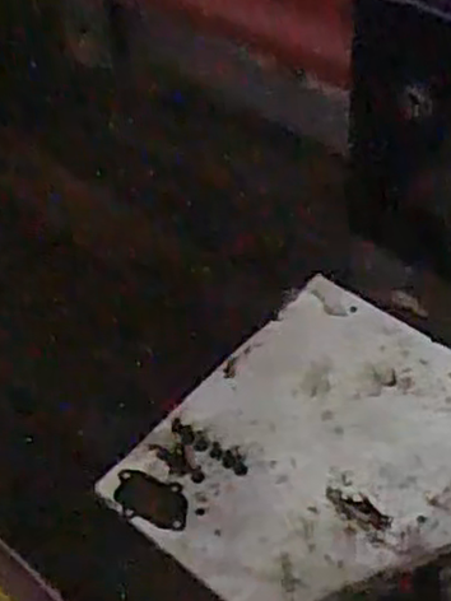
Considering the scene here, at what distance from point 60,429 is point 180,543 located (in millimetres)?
163

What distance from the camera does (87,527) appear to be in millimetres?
811

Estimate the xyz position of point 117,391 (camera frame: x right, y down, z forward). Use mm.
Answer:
(-106, 90, 859)

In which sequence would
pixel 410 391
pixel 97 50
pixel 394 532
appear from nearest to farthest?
pixel 97 50 → pixel 394 532 → pixel 410 391

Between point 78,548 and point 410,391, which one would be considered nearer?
point 78,548

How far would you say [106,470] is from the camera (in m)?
0.84

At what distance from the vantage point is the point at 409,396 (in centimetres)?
88.1

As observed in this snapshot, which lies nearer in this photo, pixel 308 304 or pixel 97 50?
pixel 97 50

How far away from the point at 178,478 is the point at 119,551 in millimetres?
88

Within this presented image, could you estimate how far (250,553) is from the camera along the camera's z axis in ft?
2.57

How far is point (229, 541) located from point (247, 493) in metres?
0.05

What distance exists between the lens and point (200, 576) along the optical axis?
0.77m

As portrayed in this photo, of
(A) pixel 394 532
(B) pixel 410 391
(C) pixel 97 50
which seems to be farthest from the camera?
(B) pixel 410 391

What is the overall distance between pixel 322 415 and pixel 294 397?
0.03 m

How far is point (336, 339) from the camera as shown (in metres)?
0.91

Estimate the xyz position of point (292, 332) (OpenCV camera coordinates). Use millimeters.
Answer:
(69, 34, 915)

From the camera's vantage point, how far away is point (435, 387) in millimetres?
885

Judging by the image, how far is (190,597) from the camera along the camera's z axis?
76.8cm

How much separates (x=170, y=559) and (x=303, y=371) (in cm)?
23.3

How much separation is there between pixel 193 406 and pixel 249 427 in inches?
2.30

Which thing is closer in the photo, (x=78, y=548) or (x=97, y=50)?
(x=97, y=50)

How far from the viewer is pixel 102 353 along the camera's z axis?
85.7 centimetres

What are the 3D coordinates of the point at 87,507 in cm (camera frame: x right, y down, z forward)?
(-13.0, 19.6, 82.1)
